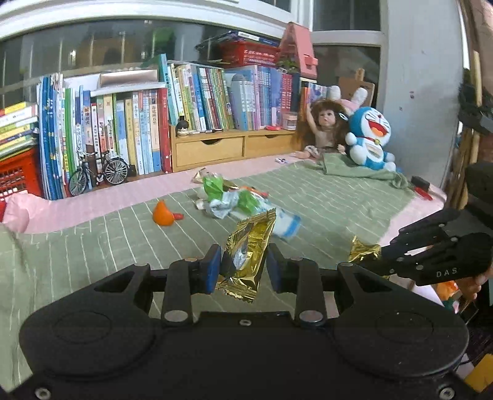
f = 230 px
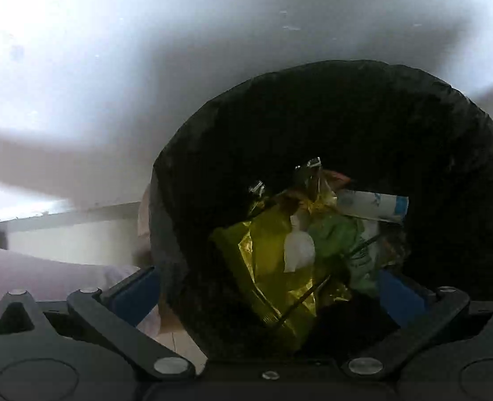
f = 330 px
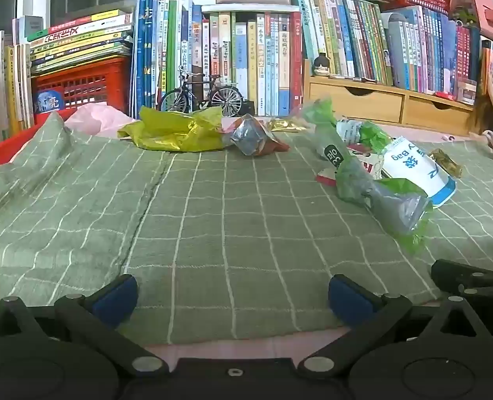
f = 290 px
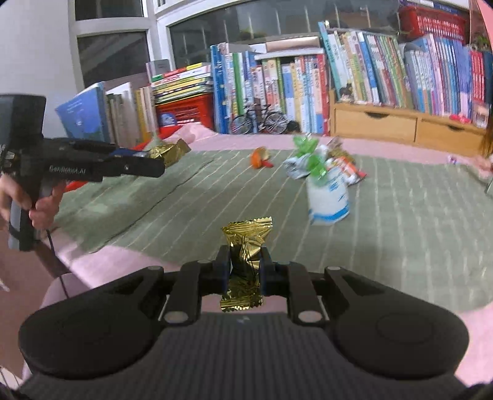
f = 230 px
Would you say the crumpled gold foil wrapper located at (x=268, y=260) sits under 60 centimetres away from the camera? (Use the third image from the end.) Yes
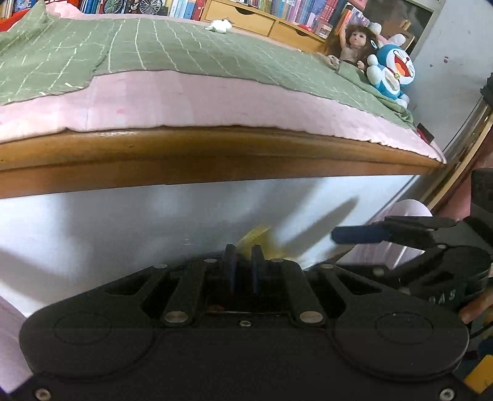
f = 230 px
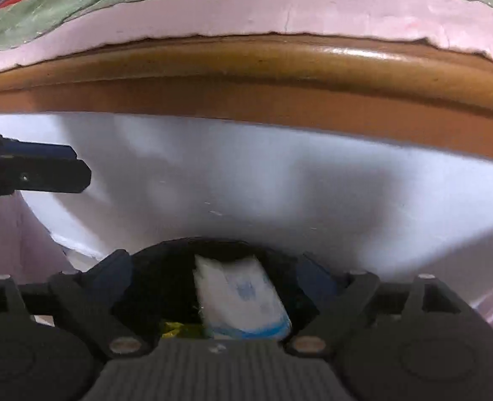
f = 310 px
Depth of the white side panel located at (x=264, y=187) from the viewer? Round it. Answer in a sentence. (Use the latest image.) Its depth is about 28 centimetres.
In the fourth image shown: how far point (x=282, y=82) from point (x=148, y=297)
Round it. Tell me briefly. 67 centimetres or so.
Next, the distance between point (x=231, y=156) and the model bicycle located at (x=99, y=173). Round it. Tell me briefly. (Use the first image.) Around 40 centimetres.
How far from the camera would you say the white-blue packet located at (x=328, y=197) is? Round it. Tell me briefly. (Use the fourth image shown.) 30 centimetres from the camera.
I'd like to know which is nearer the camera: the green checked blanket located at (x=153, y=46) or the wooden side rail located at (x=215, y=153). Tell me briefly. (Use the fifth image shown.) The wooden side rail, it seems.
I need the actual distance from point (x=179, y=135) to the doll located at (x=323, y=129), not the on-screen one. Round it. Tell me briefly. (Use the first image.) 50 centimetres or so.
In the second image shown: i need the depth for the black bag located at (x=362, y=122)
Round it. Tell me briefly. 28 centimetres, roughly.
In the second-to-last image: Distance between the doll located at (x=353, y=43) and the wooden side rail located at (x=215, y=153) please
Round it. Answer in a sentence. I'd say 80 centimetres.
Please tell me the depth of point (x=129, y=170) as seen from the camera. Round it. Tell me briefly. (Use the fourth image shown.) Roughly 19 centimetres.
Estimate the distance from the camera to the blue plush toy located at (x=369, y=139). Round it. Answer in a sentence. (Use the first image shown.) That's 67 centimetres.
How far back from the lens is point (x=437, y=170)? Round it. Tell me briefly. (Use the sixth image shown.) Roughly 20 centimetres.
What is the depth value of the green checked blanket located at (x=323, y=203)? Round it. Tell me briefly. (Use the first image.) About 47 centimetres.
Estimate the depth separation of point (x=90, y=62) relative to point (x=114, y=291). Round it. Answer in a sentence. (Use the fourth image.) I'd say 54 centimetres.
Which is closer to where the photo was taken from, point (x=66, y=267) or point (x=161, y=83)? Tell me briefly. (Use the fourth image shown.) Point (x=66, y=267), by the look of it.
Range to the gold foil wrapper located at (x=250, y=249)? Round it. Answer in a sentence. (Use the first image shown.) The gold foil wrapper located at (x=250, y=249) sits about 14 centimetres away.
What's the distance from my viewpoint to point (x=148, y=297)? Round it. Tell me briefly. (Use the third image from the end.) Approximately 7 centimetres.
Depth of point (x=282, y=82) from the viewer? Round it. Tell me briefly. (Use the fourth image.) 61 centimetres from the camera.
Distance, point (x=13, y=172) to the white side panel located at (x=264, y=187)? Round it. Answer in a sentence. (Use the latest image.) They're about 20 centimetres apart.
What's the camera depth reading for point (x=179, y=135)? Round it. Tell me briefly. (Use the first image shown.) Approximately 61 centimetres.
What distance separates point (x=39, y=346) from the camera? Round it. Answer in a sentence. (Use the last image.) It's about 5 centimetres away.
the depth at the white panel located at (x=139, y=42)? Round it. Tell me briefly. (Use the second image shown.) 21 centimetres.
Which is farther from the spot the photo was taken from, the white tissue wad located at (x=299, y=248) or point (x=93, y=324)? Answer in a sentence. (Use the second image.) I think the white tissue wad located at (x=299, y=248).
